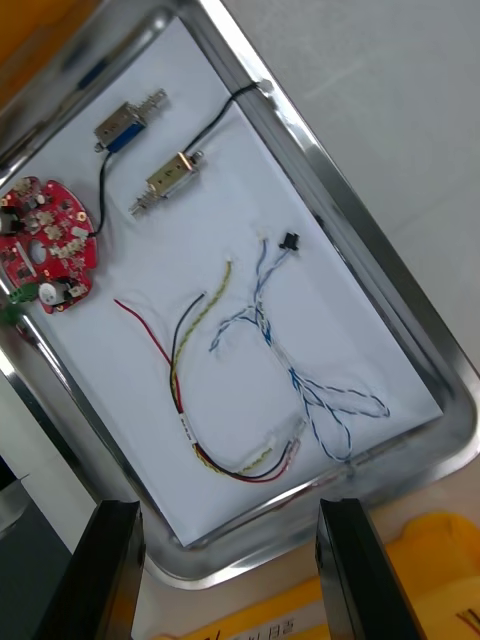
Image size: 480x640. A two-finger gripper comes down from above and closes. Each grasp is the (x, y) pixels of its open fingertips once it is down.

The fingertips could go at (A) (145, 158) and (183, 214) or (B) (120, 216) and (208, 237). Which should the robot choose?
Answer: A

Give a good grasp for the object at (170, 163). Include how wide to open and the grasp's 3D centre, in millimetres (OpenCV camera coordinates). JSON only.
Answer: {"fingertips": [[150, 162], [181, 208]], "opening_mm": 36, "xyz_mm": [-43, -87, 257]}

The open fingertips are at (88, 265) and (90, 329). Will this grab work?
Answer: No

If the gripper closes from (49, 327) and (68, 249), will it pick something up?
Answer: Yes

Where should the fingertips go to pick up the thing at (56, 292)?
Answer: [[63, 318], [69, 267]]

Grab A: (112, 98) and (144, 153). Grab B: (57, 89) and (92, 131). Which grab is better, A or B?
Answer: A

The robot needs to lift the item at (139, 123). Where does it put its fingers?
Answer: [[115, 101], [148, 146]]

